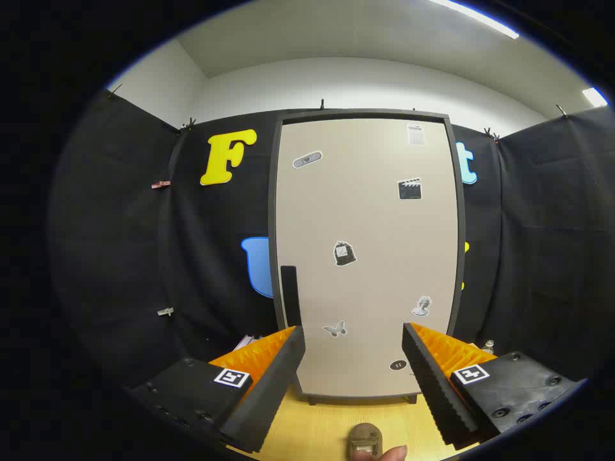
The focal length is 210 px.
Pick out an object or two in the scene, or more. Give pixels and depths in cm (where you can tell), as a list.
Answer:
- booth wall (565, 243)
- shoe cabinet door (366, 256): 36.7 cm

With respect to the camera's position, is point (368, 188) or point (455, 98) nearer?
point (368, 188)

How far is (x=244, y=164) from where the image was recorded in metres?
0.911

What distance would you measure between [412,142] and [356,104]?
83.0cm

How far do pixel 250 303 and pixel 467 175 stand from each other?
1.338 meters

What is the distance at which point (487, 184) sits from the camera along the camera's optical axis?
83.1 centimetres

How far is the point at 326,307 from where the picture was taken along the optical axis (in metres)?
0.382

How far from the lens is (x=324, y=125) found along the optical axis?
398mm

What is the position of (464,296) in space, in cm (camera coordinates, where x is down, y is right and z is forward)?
(40.9, 81.2, 83.3)

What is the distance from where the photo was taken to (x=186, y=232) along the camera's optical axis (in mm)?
893

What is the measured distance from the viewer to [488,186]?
0.828 meters

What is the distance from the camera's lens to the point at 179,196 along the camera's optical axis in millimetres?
904

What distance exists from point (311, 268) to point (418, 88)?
4.672ft

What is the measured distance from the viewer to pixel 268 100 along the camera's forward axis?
97.6 centimetres

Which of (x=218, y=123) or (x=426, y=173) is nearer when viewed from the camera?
(x=426, y=173)

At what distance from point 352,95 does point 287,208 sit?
1015mm

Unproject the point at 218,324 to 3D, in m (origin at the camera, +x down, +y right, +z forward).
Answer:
(0.510, -0.471, 0.878)
